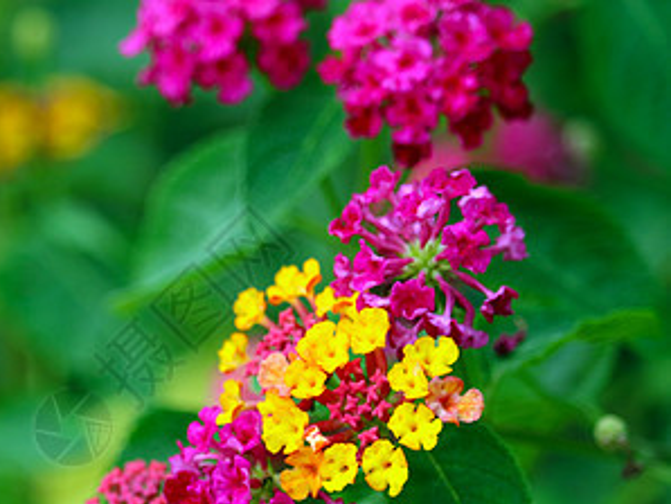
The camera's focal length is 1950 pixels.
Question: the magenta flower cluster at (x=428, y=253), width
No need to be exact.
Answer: 2 cm

